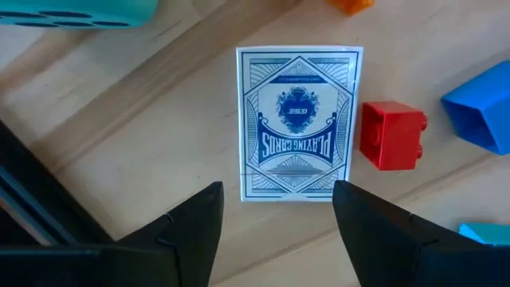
Input: right or left: which way should the red brick at (392, 136) be moved, in this photo, to come into line with the gripper?
Output: left
Input: quick one: gripper goes right, does it move toward the blue-and-white playing card box at (299, 123)? Reply YES or NO.
Output: YES
Input: For the gripper to reach the blue-and-white playing card box at (299, 123), is the correct image-space direction down or up?
Output: up
